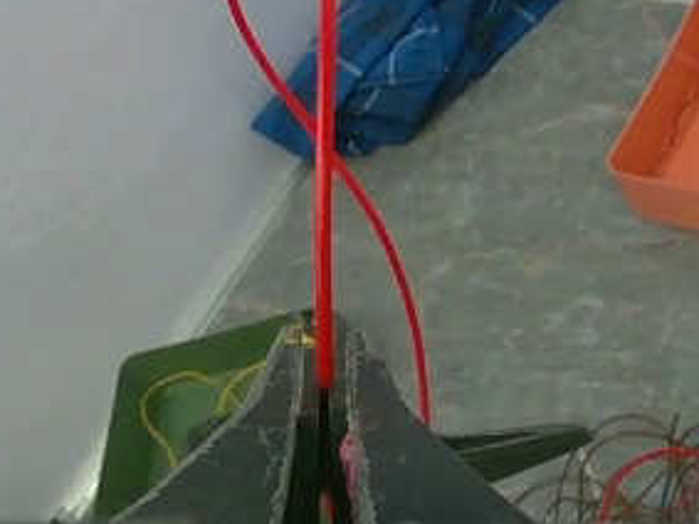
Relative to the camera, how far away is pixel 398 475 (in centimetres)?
8.9

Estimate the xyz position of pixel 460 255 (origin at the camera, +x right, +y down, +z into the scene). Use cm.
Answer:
(8.7, -0.6, 76.4)

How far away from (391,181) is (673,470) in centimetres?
35.4

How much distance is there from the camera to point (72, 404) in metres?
0.88

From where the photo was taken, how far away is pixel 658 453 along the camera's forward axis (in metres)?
0.61

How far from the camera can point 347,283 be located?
80.6 centimetres

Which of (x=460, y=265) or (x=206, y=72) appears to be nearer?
(x=460, y=265)

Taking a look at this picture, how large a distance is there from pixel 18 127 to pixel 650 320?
50.2 centimetres

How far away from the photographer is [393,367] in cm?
74.1

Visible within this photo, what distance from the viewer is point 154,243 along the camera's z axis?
89.4 centimetres

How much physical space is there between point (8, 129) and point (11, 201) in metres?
0.06

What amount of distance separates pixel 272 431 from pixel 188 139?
0.81m

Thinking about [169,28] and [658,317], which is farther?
[169,28]

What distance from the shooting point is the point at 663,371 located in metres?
0.64

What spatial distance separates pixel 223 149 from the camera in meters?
0.92

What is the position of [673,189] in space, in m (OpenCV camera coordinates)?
(0.213, -0.048, 0.635)

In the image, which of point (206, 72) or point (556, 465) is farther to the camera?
point (206, 72)
